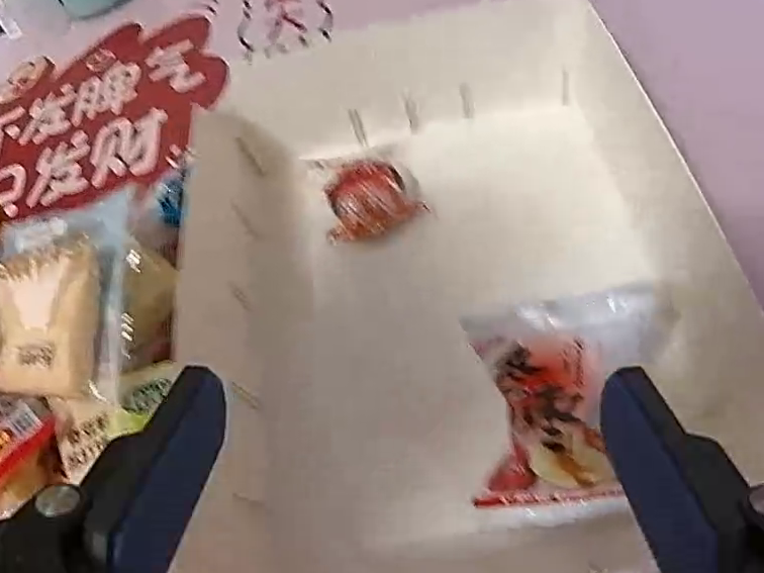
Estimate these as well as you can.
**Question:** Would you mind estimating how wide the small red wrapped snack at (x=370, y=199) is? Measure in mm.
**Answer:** That'd be about 53 mm.

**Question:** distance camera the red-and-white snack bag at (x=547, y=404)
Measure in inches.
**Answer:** Somewhere near 9.3 in.

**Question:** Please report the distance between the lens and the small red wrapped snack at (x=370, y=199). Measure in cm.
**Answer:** Roughly 36.4 cm from the viewpoint.

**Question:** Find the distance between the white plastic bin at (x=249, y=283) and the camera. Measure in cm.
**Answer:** 34.5 cm, roughly.

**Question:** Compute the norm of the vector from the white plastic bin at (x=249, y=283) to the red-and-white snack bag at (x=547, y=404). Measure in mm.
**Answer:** Somewhere around 187 mm.

